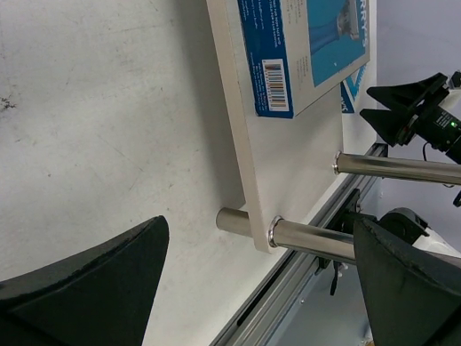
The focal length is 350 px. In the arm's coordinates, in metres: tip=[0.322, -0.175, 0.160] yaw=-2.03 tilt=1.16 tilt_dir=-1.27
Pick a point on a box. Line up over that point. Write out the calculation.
Box: pixel (304, 14)
Where the gripper would land: (73, 185)
Gap right in the picture: about 0.128 m
Gap up in the picture: about 0.117 m
Picture right, in the arm's axes = (cos(yaw), sin(yaw)) = (cos(-2.03), sin(-2.03)) = (-0.443, -0.896)
Picture up, in the arm's axes = (-sin(yaw), cos(yaw)) = (0.896, -0.443)
Move = gap right * picture right + gap up * picture up = 0.128 * (-0.443, -0.896) + 0.117 * (0.896, -0.443) = (0.048, -0.167) m
New position = tip + move = (0.322, -0.175) + (0.048, -0.167) = (0.370, -0.342) m
Length of the move = sqrt(0.048^2 + (-0.167)^2) = 0.174 m
Lined up already (within 0.02 m)? 0.174 >= 0.02, so no
